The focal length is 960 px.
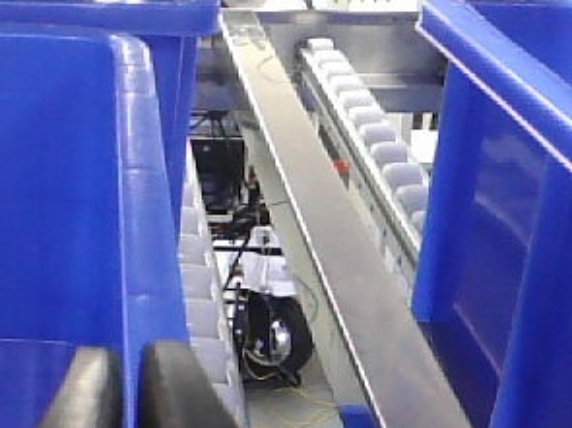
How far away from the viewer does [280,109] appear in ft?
2.419

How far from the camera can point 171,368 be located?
10.8 cm

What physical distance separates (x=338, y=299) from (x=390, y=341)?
3.9 cm

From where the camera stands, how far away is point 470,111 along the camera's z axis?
0.441 meters

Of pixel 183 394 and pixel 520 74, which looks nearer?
pixel 183 394

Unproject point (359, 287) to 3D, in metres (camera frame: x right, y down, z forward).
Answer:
(0.036, 0.037, 0.500)

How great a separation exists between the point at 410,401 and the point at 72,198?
166mm

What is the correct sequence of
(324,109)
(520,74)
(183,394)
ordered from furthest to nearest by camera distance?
(324,109), (520,74), (183,394)

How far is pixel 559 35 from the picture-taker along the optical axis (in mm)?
473

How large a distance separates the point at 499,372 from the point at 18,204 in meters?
0.218

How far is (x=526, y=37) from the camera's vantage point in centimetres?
46.8

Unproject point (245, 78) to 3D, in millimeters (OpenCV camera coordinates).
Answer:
(-34, -114, 805)

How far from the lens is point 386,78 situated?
1.030 meters

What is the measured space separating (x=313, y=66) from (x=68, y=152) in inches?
21.86

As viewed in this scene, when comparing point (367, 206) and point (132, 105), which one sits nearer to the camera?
point (132, 105)

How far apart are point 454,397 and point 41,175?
0.646 feet

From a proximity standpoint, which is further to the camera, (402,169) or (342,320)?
(402,169)

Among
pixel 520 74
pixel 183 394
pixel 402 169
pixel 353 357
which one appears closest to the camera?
pixel 183 394

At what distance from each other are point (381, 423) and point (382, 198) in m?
0.308

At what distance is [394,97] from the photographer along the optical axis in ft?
3.306

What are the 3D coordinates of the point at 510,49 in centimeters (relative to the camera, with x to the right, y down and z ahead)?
(8.7, -6.5, 39.4)

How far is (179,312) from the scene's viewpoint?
220 mm

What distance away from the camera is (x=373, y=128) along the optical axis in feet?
2.581
